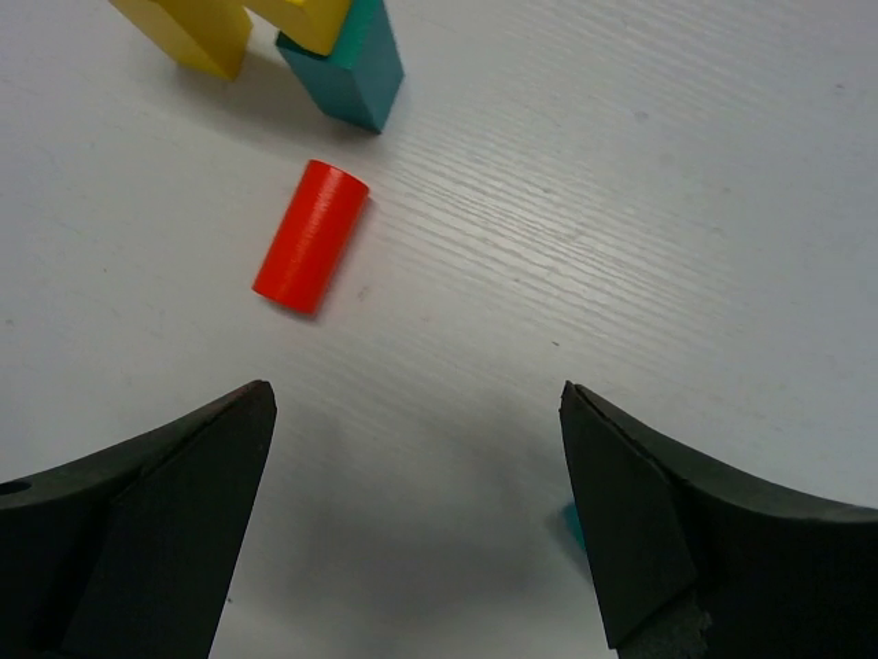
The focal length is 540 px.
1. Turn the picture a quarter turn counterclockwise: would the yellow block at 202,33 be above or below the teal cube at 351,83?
below
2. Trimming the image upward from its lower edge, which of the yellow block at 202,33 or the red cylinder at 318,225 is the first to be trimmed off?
the red cylinder
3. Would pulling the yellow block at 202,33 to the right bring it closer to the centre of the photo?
yes
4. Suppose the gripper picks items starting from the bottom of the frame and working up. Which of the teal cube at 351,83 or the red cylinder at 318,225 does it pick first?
the red cylinder
